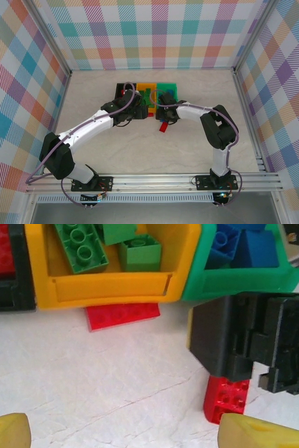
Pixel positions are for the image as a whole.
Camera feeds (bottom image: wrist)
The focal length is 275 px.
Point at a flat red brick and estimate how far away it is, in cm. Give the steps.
Location: (121, 314)
Opposite edges: (87, 319), (158, 306)
Span in the image = sqrt((158 - 87)^2 + (319 - 306)^2) = 72 px
Real span: about 6.3 cm
Distance = focal length * real span / span in the image = 275 * 6.3 / 72 = 24.1 cm
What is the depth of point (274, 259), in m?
0.264
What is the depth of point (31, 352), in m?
0.236
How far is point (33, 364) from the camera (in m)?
0.235
